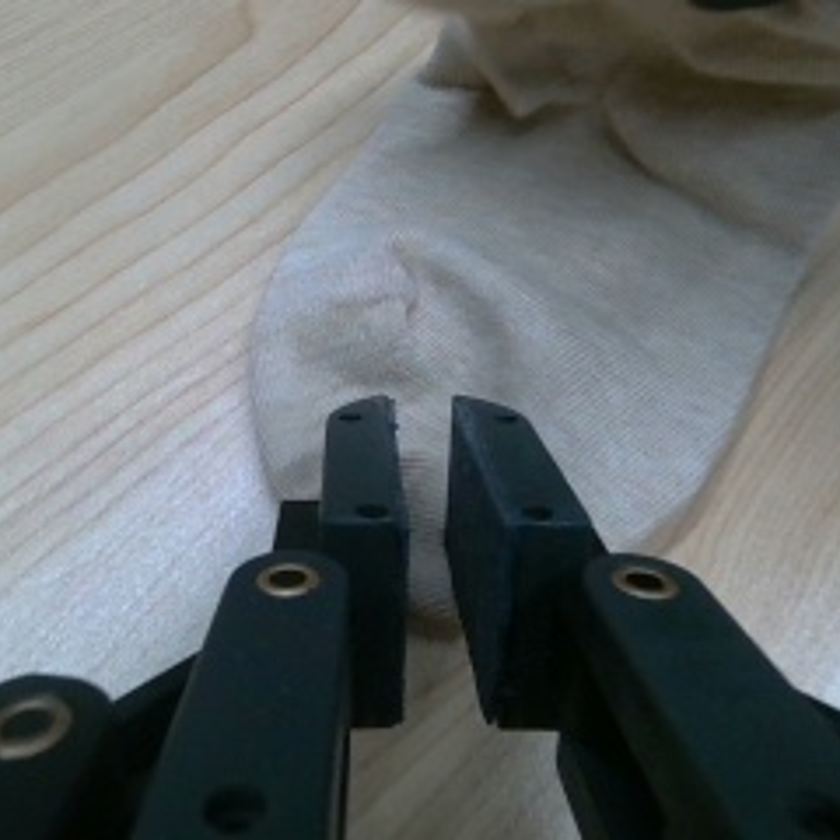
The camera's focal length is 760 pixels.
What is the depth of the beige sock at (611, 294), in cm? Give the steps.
Real size ≈ 7.7 cm
Edge pixels: (345, 176), (761, 361)
Size in pixels = √((761 - 345)² + (361 - 176)²) = 455 px
Depth = focal length × real size / size in pixels = 760 × 7.7 / 455 = 12.9 cm
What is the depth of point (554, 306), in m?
0.112
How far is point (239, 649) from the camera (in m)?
0.061
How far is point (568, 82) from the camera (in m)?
0.148
